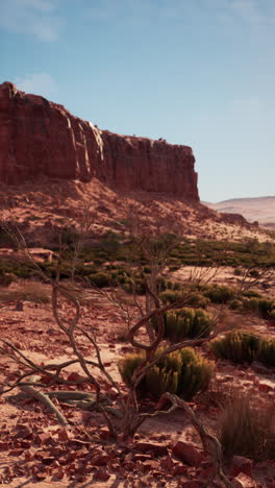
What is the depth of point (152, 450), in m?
3.111
